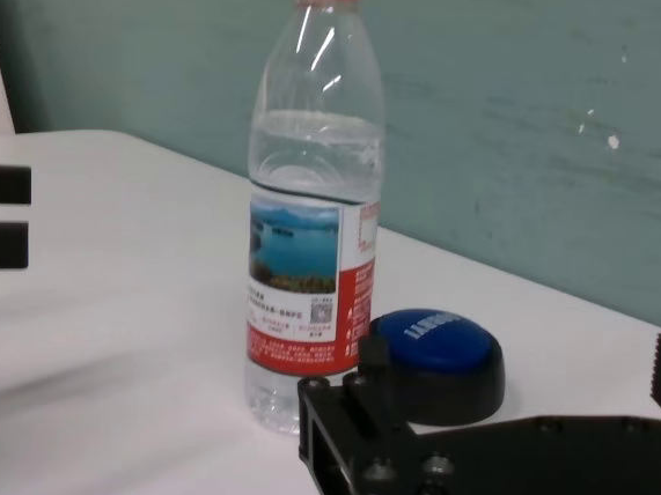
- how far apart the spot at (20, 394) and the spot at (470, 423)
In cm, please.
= 23.8
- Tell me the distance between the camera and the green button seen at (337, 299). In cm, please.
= not in the image
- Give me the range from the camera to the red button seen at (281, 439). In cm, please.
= not in view
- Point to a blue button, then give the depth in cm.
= (435, 348), 37.4 centimeters
